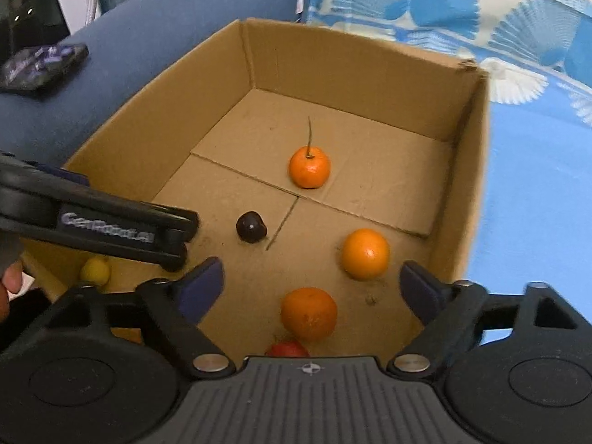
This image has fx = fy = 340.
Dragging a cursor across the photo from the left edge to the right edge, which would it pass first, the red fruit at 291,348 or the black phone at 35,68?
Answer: the black phone
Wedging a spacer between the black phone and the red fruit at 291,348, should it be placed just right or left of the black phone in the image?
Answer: right
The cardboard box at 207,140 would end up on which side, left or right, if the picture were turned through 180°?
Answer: right
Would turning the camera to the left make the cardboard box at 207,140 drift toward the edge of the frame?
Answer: no
